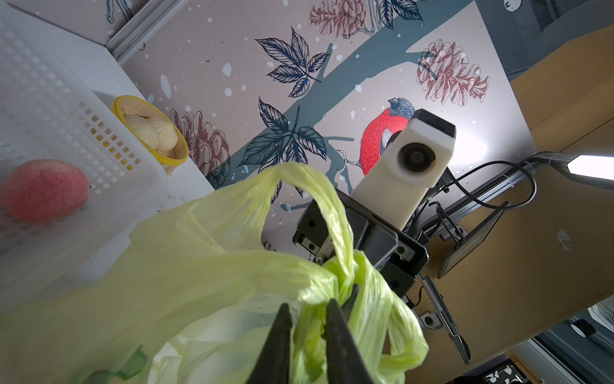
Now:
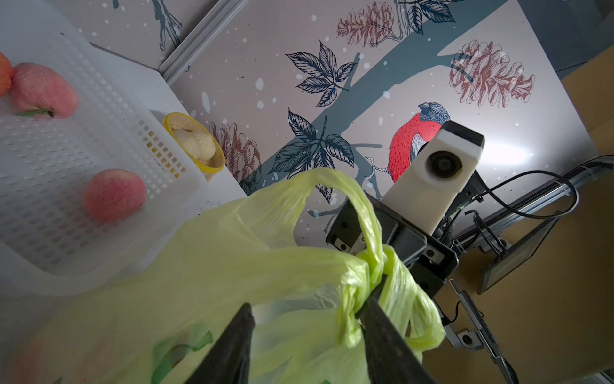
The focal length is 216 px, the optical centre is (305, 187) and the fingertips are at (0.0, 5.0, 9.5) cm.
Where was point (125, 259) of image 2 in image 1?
[59, 269]
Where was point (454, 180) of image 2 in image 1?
[426, 175]
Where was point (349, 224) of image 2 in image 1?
[317, 223]
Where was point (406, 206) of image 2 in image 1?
[377, 201]
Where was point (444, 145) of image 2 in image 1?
[416, 136]
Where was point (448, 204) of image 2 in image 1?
[419, 199]
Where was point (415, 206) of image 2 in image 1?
[386, 201]
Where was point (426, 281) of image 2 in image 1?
[396, 279]
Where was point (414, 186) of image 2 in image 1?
[386, 181]
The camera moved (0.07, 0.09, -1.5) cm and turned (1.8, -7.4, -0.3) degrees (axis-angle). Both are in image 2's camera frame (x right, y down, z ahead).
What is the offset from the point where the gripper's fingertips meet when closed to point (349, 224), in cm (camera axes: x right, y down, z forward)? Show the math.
Match in image 1: (317, 223)
Lens distortion: small
Without the rotation = (317, 223) rotated by (-1.8, 7.4, 0.3) degrees = (345, 231)
Disparity in y = 231 − 224 = 7 px, too small to triangulate
Depth by eye ≈ 20.7 cm
Right of the camera ≈ 4.2 cm
Down from the camera ≈ 3.3 cm
From the fingertips = (right, down, depth) − fingertips = (4.2, 3.3, 20.7) − (0.0, 5.0, 9.5) = (4.2, -1.7, 11.2) cm
Would the fingertips close on that exact spot? no
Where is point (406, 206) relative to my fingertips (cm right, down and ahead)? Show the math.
Match in image 1: (377, 201)
Lens distortion: small
Without the rotation = (377, 201) rotated by (-1.8, 7.4, 0.3) degrees = (410, 209)
Disparity in x = 410 − 406 = 4 px, too small to triangulate
Depth by eye ≈ 18.8 cm
Right of the camera ≈ 8.8 cm
Down from the camera ≈ 1.5 cm
From the fingertips = (right, down, depth) − fingertips = (8.8, 1.5, 18.8) − (0.0, 5.0, 9.5) = (8.8, -3.5, 9.3) cm
Would the fingertips close on that exact spot? no
